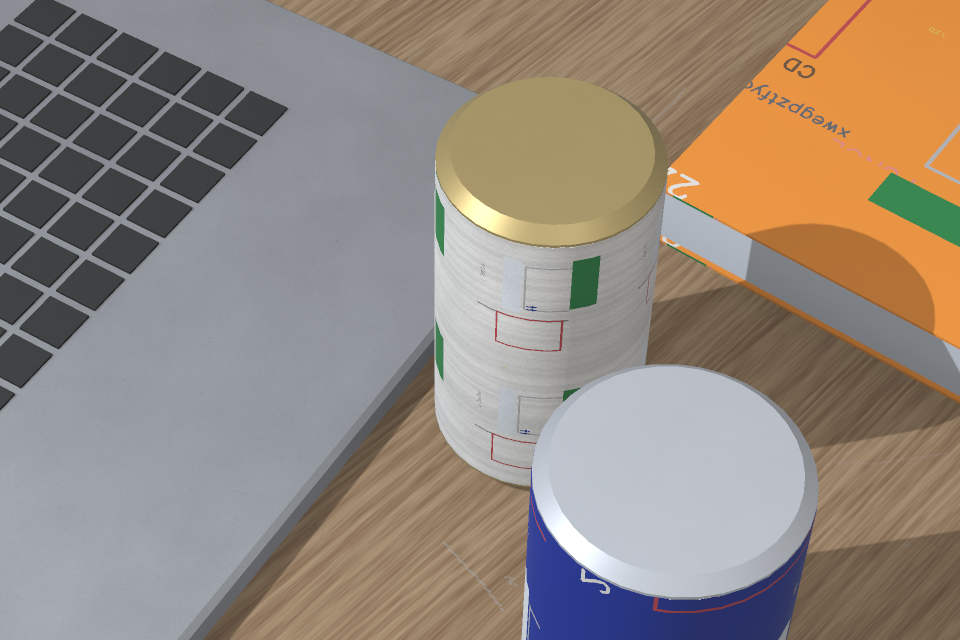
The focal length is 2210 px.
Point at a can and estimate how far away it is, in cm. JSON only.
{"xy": [539, 259], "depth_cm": 60.8}
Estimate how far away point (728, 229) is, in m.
0.74
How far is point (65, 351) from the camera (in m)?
0.71
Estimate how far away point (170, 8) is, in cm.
81.8
